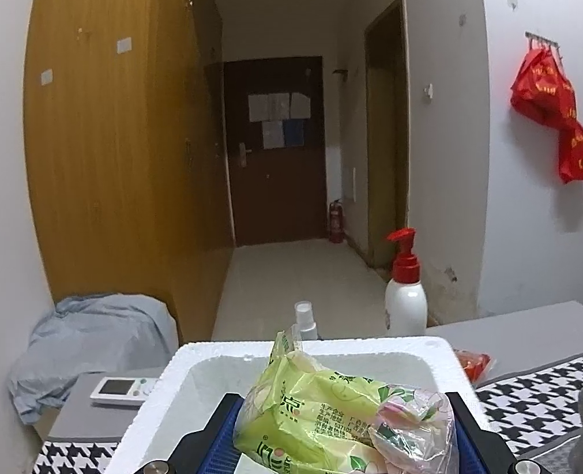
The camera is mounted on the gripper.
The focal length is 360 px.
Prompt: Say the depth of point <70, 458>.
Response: I'd say 300mm.

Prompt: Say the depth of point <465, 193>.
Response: I'd say 1425mm.

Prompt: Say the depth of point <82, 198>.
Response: I'd say 1231mm.

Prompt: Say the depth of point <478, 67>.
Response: I'd say 1196mm.

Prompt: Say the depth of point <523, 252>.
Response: I'd say 1317mm.

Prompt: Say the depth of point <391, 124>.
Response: I'd say 2621mm.

